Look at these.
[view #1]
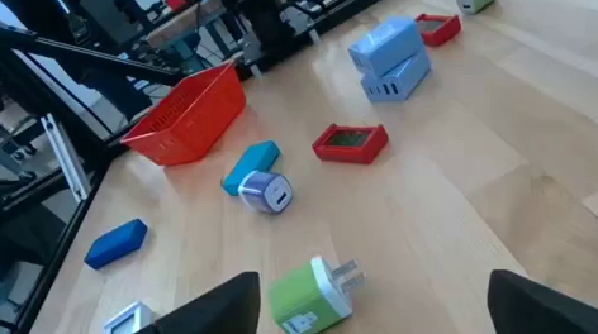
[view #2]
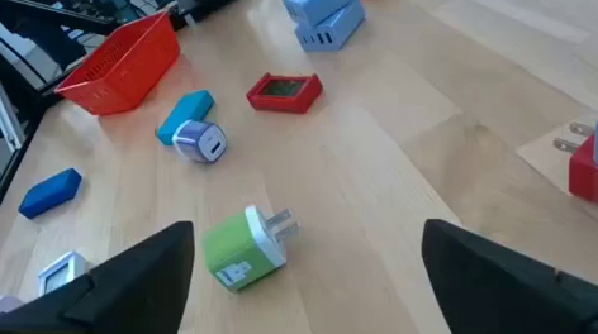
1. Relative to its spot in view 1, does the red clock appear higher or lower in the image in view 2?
higher
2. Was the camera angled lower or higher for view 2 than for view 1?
lower
